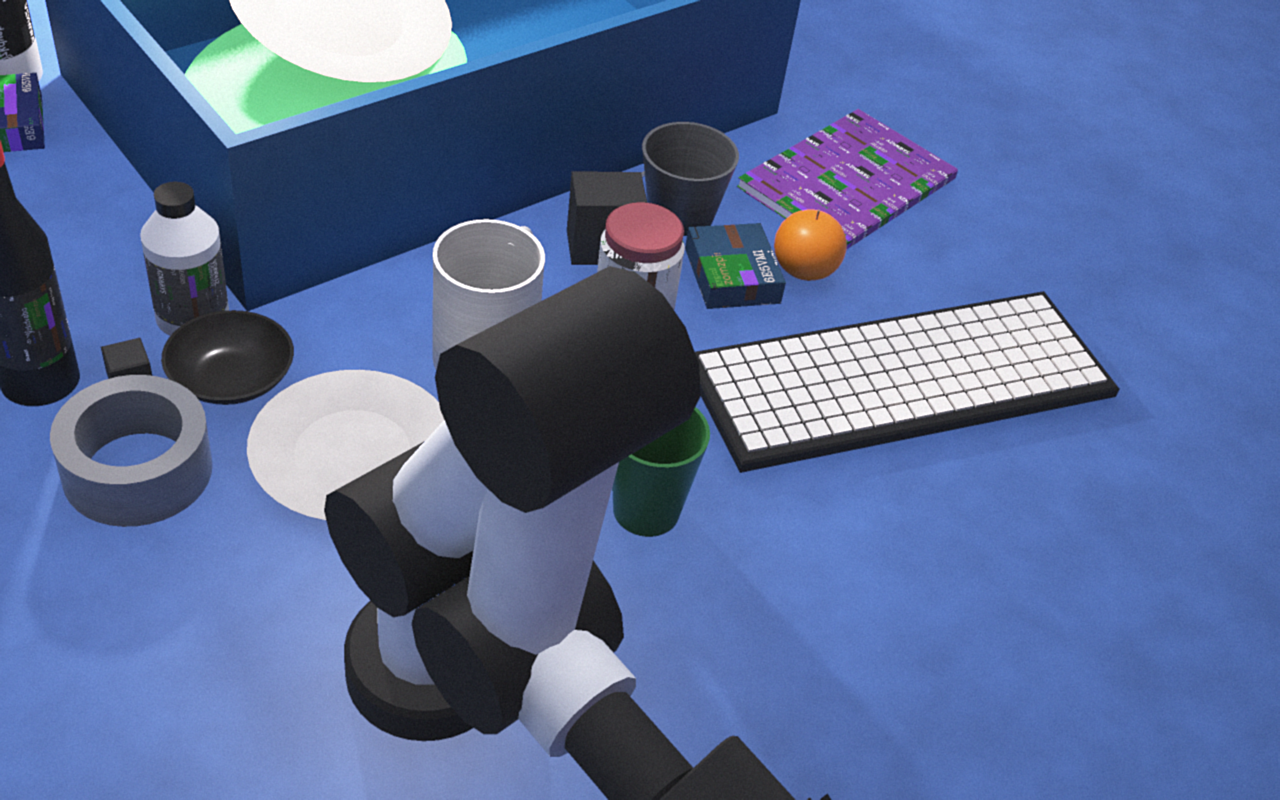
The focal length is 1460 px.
The block seen at (x=126, y=359) lies at a distance from point (x=425, y=177) of about 29.7 centimetres.
Between the block seen at (x=126, y=359) and point (x=469, y=403), the one lying at greater depth is the block seen at (x=126, y=359).
Measured from the camera, the bottle seen at (x=182, y=259) is 114.6 centimetres away.
The camera is separated from the box seen at (x=596, y=207) by 127.7 centimetres.
From where the picture was taken, point (x=19, y=551) is about 104.4 centimetres away.
From the bottle seen at (x=182, y=259) to point (x=421, y=8) it is 43.9 centimetres.
The camera is separated from the bowl seen at (x=228, y=356) by 119.3 centimetres.
The distance between the lens and point (x=612, y=97) is 135.0 centimetres.
